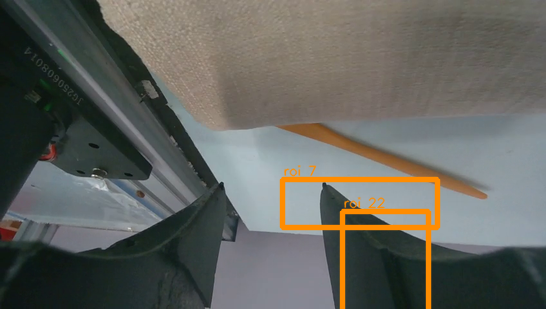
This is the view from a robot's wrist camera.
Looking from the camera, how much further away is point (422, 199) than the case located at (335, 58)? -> 0.142 meters.
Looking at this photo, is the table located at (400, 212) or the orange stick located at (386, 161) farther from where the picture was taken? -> The table is further away.
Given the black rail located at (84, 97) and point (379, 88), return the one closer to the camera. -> point (379, 88)
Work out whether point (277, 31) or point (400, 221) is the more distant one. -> That's point (400, 221).
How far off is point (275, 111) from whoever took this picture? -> The depth is 0.106 meters.
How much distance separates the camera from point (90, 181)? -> Estimated at 0.247 meters.
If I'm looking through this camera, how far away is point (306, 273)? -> Maybe 0.368 meters.
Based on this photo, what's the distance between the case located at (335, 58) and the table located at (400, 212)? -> About 0.213 meters.
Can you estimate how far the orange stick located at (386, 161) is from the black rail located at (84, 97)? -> They're about 0.177 meters apart.
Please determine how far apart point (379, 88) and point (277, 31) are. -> 0.038 meters or so.
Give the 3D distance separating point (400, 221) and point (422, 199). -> Looks like 0.058 meters.
